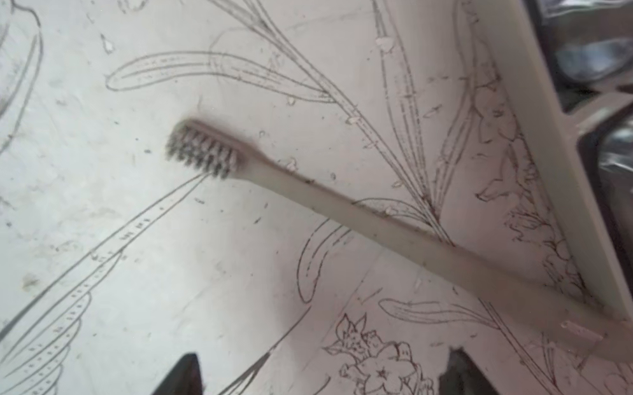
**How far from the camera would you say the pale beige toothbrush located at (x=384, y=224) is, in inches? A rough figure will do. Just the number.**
6

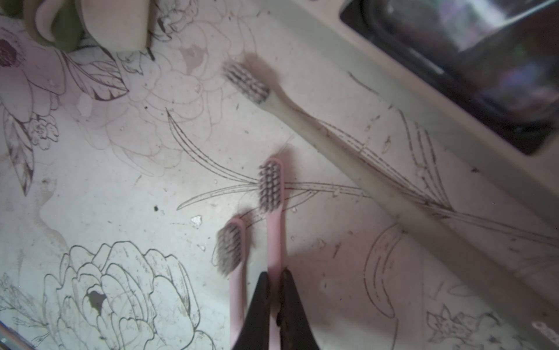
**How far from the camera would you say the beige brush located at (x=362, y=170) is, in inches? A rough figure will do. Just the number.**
3

